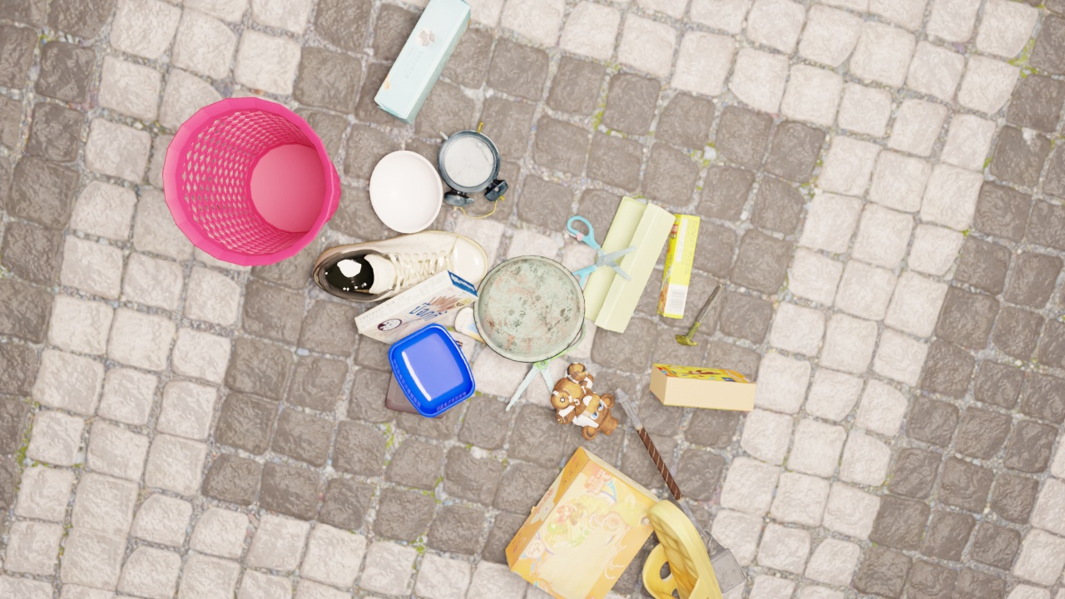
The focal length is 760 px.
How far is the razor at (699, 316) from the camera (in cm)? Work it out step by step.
Edge pixels: (724, 284), (677, 342)
Physical size across the view ≈ 10.9 cm
Size in the image = √((724 − 677)² + (342 − 284)²) = 75 px
Depth = focal length × physical size / size in the image = 760 × 10.9 / 75 = 110.5 cm
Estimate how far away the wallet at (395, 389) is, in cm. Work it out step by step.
Edge pixels: (458, 339), (410, 413)
Physical size across the view ≈ 12.8 cm
Size in the image = √((458 − 410)² + (413 − 339)²) = 88 px
Depth = focal length × physical size / size in the image = 760 × 12.8 / 88 = 110.5 cm
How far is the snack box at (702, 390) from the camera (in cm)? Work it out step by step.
Edge pixels: (649, 383), (755, 391)
Physical size across the view ≈ 15.2 cm
Size in the image = √((755 − 649)² + (391 − 383)²) = 106 px
Depth = focal length × physical size / size in the image = 760 × 15.2 / 106 = 109.0 cm
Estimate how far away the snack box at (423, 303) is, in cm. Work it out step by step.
Edge pixels: (363, 335), (467, 281)
Physical size across the view ≈ 15.9 cm
Size in the image = √((467 − 363)² + (335 − 281)²) = 117 px
Depth = focal length × physical size / size in the image = 760 × 15.9 / 117 = 103.3 cm
